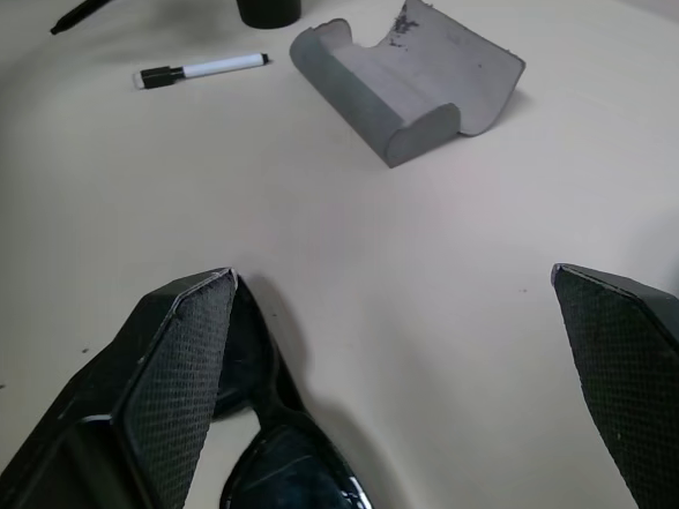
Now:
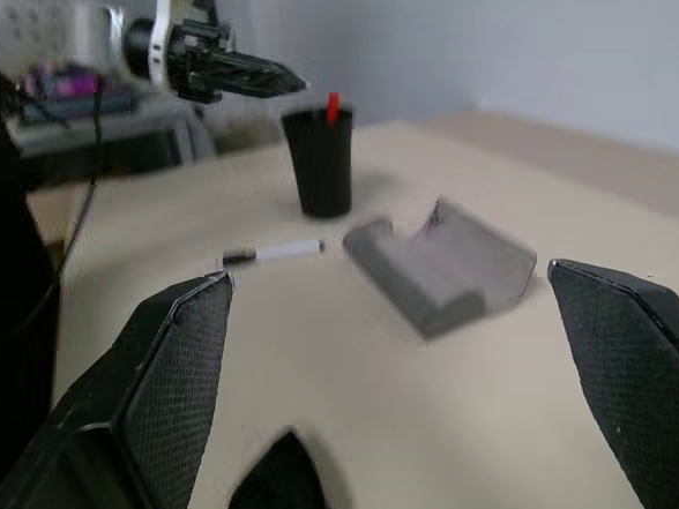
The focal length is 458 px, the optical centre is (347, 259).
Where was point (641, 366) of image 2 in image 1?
on the gripper
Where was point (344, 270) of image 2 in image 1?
[293, 88]
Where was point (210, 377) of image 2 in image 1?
on the gripper
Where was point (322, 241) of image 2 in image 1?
[265, 54]
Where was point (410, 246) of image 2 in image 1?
[372, 54]
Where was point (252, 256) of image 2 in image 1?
[179, 74]
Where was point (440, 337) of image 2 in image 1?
[407, 161]
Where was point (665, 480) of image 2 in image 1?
on the gripper
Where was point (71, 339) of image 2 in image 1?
out of view
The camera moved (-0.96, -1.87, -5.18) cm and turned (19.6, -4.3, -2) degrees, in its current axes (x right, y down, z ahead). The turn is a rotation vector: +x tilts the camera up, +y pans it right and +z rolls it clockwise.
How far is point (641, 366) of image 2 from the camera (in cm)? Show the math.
Match in image 1: it moves with the camera, so can't triangulate
Depth ≈ 7.0 cm
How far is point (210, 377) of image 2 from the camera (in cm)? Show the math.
Match in image 1: it moves with the camera, so can't triangulate
Depth ≈ 8.3 cm
